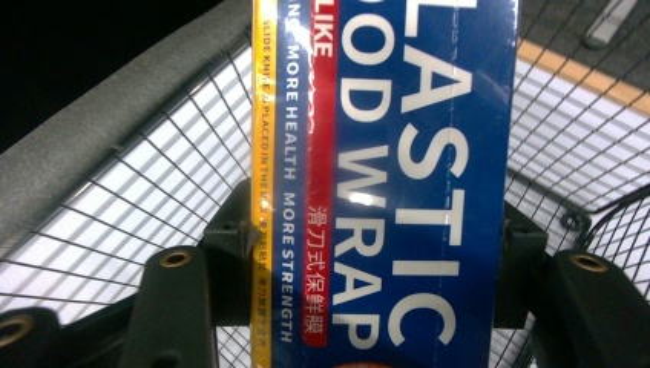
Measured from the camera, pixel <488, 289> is 2.8 in away.
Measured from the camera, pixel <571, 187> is 10.4 in away.
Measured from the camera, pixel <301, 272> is 2.9 in away.
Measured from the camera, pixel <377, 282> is 2.8 in away.
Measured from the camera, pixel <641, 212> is 10.0 in away.
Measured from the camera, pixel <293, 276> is 2.9 in away.
